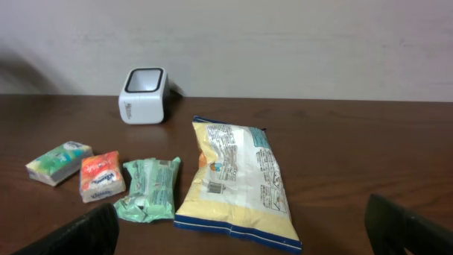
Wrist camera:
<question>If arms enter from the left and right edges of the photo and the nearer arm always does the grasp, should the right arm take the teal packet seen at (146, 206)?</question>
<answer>no</answer>
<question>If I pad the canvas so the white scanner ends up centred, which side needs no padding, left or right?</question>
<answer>right</answer>
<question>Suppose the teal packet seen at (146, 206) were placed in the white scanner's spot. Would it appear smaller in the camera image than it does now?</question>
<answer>yes</answer>
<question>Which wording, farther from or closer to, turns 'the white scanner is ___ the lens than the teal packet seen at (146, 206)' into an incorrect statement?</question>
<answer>closer to</answer>
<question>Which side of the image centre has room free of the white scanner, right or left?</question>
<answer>right</answer>
